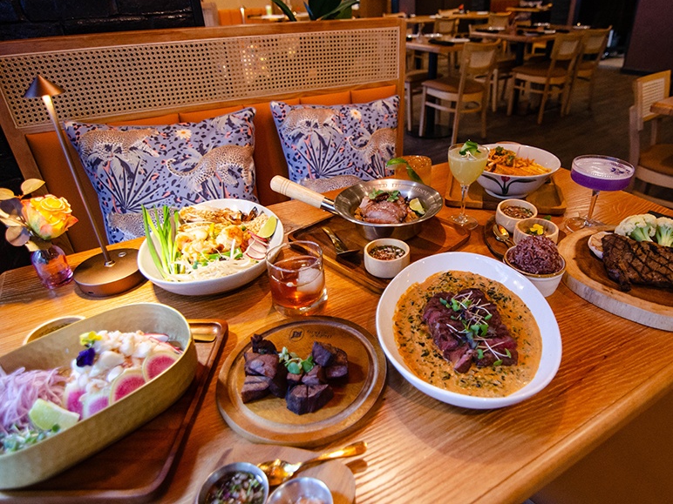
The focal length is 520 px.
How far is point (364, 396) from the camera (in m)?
0.621
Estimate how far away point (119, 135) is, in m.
1.203
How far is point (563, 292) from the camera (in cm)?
82.5
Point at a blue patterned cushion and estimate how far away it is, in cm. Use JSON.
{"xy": [165, 165], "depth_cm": 123.3}
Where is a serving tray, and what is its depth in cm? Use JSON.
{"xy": [663, 299], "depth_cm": 76.3}
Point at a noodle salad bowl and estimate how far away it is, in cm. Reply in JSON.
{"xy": [219, 280], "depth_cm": 77.1}
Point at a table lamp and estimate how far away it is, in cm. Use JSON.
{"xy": [108, 261], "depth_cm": 85.4}
